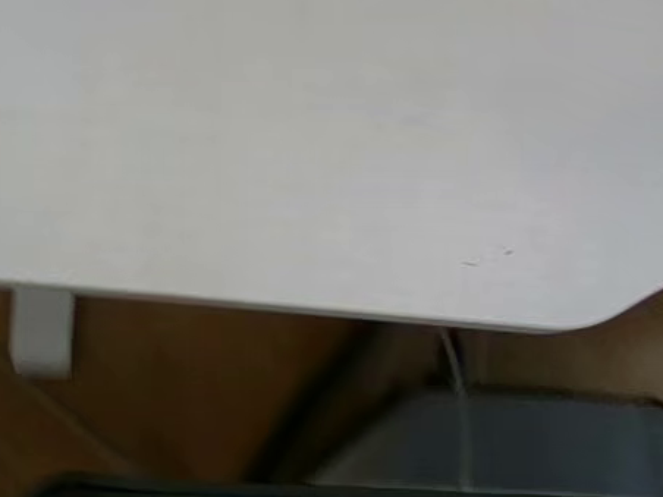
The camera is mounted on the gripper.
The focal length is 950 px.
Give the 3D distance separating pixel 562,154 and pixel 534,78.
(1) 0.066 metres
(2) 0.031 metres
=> (2)
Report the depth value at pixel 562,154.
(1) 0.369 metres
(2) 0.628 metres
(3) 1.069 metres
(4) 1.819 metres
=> (1)
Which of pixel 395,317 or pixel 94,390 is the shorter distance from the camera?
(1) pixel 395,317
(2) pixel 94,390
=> (1)
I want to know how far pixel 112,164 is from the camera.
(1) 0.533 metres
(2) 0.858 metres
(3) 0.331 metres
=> (3)
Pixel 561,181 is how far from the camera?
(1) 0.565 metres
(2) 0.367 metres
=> (2)
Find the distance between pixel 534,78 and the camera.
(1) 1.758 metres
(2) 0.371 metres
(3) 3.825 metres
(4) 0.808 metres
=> (2)
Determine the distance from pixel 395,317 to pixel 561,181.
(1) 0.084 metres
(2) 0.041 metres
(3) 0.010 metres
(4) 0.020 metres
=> (1)
